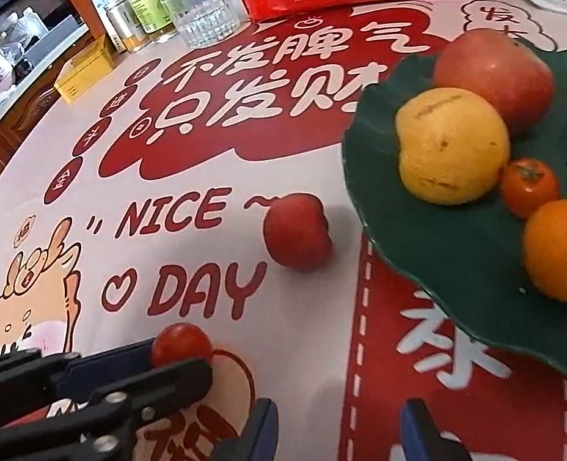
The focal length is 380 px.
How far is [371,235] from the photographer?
146mm

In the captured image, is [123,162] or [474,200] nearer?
[474,200]

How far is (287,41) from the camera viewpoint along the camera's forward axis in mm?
355

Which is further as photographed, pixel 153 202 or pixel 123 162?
pixel 123 162

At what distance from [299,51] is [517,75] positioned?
23.1cm

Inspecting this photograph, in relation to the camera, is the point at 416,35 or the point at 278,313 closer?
the point at 278,313

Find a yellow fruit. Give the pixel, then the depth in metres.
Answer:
(451,148), 0.135 metres

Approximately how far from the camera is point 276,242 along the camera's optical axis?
16.2 centimetres

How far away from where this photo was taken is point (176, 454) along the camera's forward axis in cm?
14.2

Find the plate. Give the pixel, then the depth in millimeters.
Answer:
(467, 270), 134 millimeters

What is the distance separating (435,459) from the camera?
2.79 inches

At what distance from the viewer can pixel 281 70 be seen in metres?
0.313

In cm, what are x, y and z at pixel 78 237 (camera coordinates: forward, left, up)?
(27.0, 16.6, 0.3)

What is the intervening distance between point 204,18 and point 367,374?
46.0 centimetres

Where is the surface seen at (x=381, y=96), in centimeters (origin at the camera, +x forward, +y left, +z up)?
(20.3, -5.3, 8.0)

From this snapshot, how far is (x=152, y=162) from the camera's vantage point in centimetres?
28.8

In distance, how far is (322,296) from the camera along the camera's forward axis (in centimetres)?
16.5

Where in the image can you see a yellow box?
[85, 71]

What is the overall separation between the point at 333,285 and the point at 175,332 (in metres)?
0.074

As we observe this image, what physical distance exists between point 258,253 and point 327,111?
0.119 metres

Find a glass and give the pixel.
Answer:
(204, 13)

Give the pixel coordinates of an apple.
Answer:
(497, 77)
